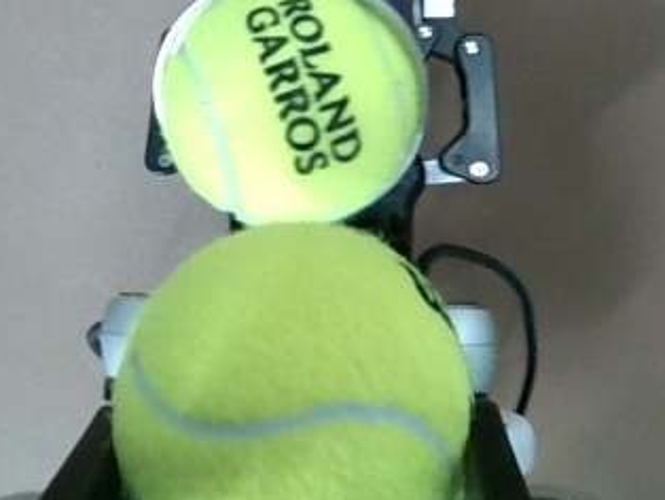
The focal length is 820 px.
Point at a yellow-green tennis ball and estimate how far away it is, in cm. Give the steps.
Position in the image: (293, 388)
Endpoints: (113, 398), (463, 445)
Size in pixels = sqrt((463 - 113)^2 + (445 - 398)^2) = 353 px
Real size ≈ 5.7 cm
Depth = focal length * real size / size in pixels = 820 * 5.7 / 353 = 13.2 cm
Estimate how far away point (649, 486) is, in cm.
58.3
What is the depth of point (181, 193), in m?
0.49
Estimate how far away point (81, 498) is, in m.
0.12
